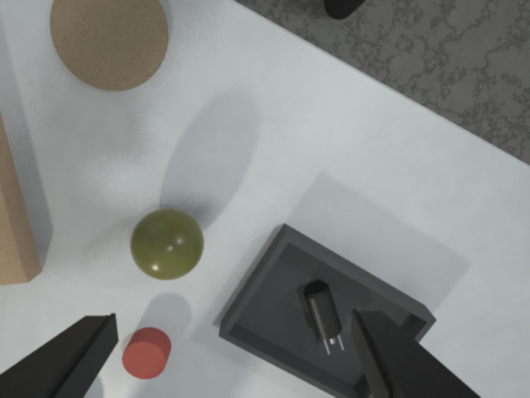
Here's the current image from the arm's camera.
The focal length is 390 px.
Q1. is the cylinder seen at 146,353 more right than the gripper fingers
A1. no

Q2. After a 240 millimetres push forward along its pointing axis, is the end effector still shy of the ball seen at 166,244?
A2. no

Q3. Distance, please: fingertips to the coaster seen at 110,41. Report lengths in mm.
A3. about 260 millimetres

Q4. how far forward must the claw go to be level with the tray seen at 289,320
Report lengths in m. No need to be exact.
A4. about 0.22 metres

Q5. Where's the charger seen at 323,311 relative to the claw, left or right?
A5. right

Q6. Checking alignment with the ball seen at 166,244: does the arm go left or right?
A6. left

